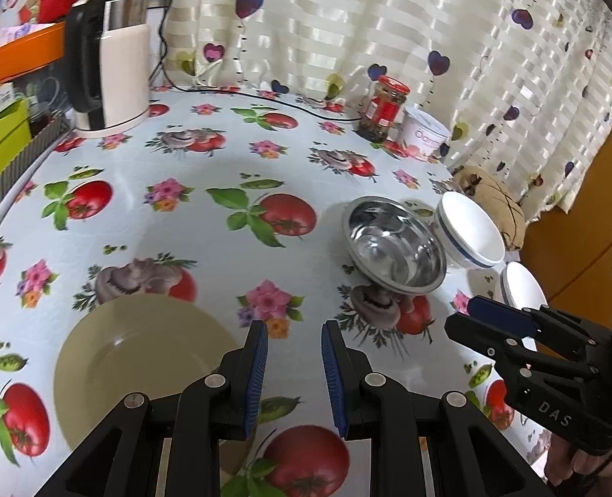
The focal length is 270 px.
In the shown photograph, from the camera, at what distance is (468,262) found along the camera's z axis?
0.881ft

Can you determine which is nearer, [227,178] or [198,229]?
[198,229]

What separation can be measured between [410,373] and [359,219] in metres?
0.172

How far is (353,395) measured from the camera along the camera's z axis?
2.78 inches

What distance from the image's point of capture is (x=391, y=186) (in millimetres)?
414

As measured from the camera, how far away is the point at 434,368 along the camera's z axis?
233 mm

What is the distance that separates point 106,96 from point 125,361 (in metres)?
0.369

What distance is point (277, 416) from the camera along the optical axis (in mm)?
173

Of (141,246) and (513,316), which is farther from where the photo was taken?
(141,246)

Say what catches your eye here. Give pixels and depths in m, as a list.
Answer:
- white bowl (472, 234): 0.326 m
- flowered tablecloth (189, 230): 0.255 m
- steel bowl (395, 245): 0.315 m

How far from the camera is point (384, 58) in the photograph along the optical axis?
463mm

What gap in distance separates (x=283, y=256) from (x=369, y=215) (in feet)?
0.372

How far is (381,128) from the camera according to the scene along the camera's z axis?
484 mm

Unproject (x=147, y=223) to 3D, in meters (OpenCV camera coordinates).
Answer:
(-0.163, -0.028, 0.244)

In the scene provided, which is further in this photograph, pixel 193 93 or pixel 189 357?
pixel 193 93

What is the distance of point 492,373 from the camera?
0.245 m

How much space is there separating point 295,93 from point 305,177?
0.324 meters

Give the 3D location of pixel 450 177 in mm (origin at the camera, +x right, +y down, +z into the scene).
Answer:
(316, -157, 515)
